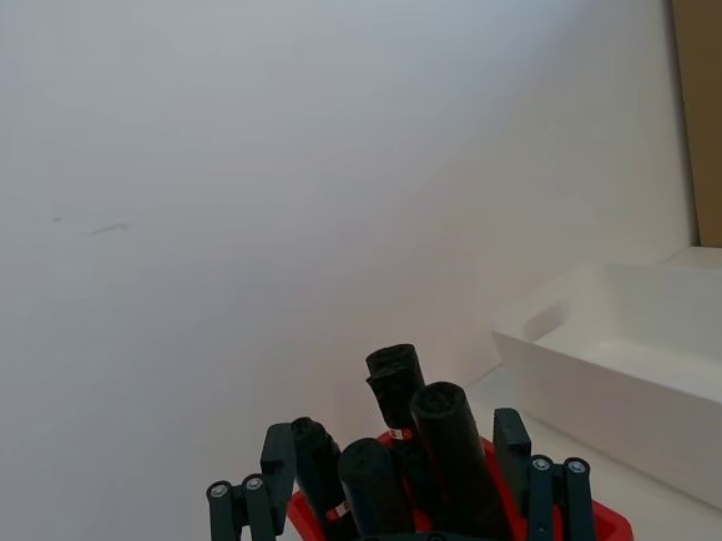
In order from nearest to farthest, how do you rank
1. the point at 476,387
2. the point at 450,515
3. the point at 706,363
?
1. the point at 450,515
2. the point at 706,363
3. the point at 476,387

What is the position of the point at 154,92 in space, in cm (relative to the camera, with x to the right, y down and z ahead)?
(-18.5, -15.8, 44.0)

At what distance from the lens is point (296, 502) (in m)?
0.43

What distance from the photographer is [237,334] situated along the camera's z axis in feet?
1.64

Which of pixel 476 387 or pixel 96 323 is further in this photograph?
pixel 476 387

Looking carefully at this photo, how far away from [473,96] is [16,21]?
0.45 meters

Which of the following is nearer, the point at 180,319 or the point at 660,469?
the point at 660,469

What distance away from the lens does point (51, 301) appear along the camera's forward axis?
0.42 metres

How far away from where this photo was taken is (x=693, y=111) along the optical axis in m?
0.71

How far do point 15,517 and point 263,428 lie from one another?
0.727 feet

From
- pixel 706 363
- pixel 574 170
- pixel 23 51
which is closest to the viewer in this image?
pixel 23 51

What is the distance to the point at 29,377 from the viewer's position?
0.42 metres

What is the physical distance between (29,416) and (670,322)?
64.7 centimetres

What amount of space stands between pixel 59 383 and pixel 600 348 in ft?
1.93

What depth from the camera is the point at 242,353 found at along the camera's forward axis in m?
0.50

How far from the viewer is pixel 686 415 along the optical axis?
0.35m

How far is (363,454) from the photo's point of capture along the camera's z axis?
0.30m

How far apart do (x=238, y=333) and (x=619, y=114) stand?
60.7cm

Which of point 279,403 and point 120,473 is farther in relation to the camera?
point 279,403

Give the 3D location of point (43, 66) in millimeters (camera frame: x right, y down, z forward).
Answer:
(-259, -166, 403)

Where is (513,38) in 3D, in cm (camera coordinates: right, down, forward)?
(18.9, -28.9, 60.1)

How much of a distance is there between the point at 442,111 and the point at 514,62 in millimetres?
127

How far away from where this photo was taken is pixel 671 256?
30.69 inches
